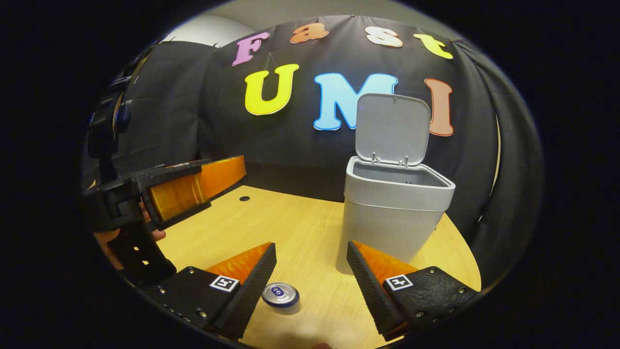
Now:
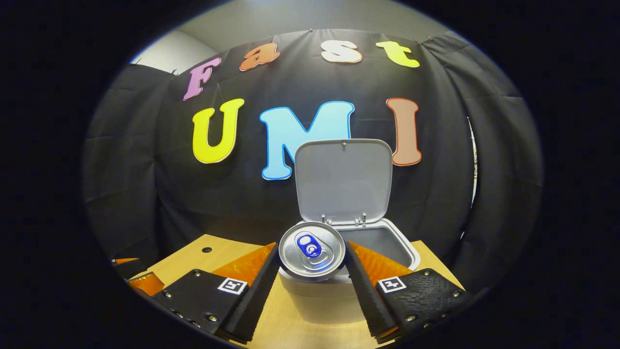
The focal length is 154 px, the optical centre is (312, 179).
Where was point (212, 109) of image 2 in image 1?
[266, 72]
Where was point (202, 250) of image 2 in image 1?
[240, 199]
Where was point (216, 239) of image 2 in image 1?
[253, 190]
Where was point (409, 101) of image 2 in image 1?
[444, 83]
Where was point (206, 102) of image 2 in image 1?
[259, 66]
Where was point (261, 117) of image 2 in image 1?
[316, 79]
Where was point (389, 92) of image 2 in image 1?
[427, 74]
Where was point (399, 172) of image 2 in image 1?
[433, 139]
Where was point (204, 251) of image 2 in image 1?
[242, 200]
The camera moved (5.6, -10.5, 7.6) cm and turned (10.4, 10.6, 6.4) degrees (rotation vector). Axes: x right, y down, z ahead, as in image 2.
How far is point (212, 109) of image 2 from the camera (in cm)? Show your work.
Match in image 1: (266, 72)
Lens distortion: too large to triangulate
Depth by eye: about 51.7 cm
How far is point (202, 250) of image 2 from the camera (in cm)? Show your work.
Match in image 1: (240, 199)
Lens distortion: too large to triangulate
Depth by eye: about 52.6 cm
